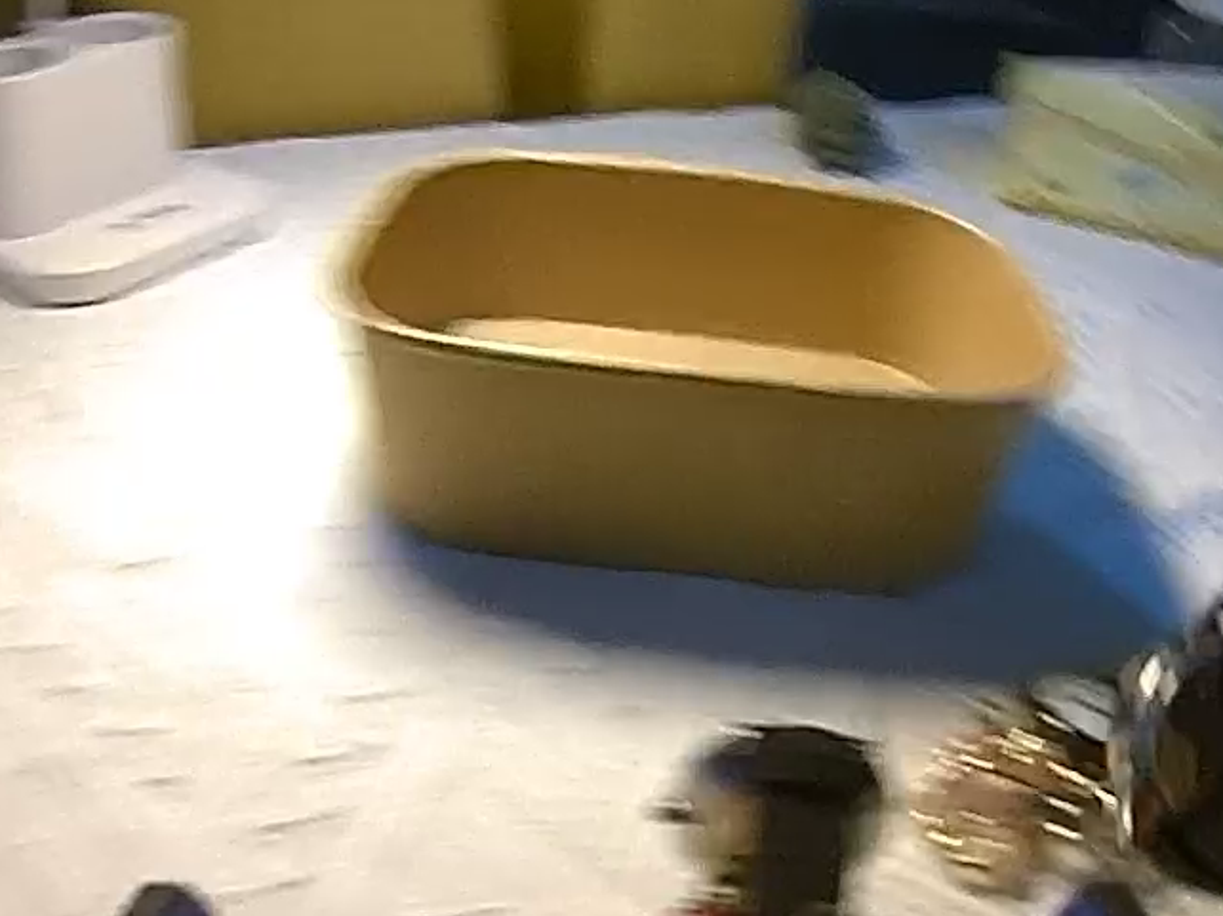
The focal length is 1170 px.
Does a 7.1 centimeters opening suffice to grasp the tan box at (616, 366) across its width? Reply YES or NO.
NO.
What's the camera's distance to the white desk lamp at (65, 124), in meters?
0.346
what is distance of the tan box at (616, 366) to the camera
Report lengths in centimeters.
22.3
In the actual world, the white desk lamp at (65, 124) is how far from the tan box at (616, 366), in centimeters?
25.3
